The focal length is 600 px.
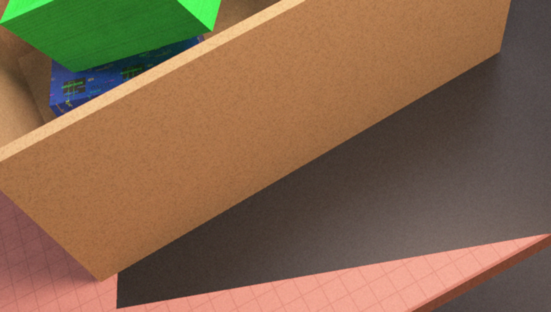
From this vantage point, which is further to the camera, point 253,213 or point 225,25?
point 225,25

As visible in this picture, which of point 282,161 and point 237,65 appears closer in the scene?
point 237,65

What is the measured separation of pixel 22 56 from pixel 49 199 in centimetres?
31.3

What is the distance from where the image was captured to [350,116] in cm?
49.2

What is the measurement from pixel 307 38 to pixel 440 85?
0.599ft

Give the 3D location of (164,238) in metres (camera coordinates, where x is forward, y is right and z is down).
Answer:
(0.480, -0.090, 0.067)

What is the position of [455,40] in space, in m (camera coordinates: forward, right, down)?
(0.491, 0.148, -0.095)

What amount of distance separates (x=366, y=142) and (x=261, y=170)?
0.097m

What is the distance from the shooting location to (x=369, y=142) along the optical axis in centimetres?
51.0

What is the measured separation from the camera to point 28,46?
63.2cm

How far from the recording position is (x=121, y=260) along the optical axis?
471 millimetres

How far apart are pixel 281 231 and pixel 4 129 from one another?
0.216 meters

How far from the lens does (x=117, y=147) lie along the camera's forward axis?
0.380m

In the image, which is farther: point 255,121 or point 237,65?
point 255,121

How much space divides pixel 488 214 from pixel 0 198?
42.1 cm

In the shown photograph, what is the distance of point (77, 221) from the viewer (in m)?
0.411

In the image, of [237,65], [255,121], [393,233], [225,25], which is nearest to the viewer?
[237,65]

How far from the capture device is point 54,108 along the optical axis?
1.604 feet

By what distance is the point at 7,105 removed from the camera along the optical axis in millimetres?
455

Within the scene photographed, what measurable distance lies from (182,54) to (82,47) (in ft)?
0.445

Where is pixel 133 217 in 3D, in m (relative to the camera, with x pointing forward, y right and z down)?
(0.440, -0.105, 0.045)

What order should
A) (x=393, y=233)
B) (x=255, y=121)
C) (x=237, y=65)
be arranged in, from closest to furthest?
1. (x=237, y=65)
2. (x=255, y=121)
3. (x=393, y=233)

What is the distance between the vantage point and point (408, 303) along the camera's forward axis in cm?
43.0
